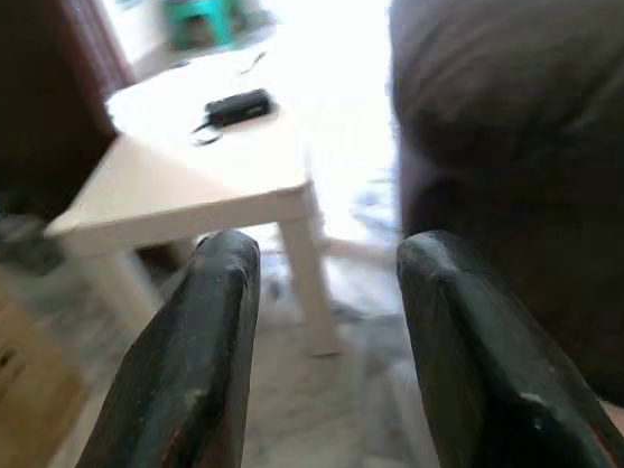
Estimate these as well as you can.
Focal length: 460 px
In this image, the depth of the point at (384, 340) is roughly 81.6 cm.
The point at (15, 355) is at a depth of 68.2 cm.
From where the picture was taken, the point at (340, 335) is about 83.8 cm away.
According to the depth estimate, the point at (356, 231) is 100.9 cm from the camera.
